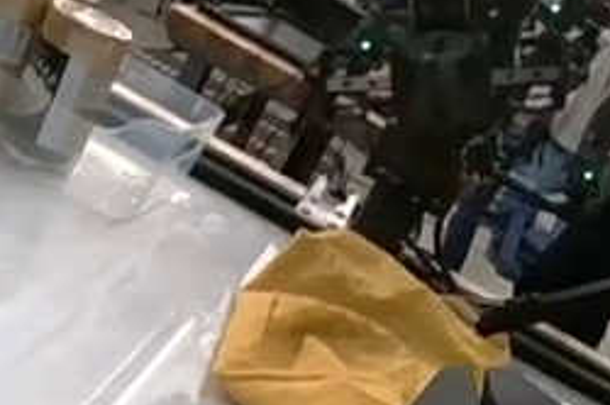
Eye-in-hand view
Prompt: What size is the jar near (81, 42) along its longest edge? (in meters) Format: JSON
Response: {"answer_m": 0.121}

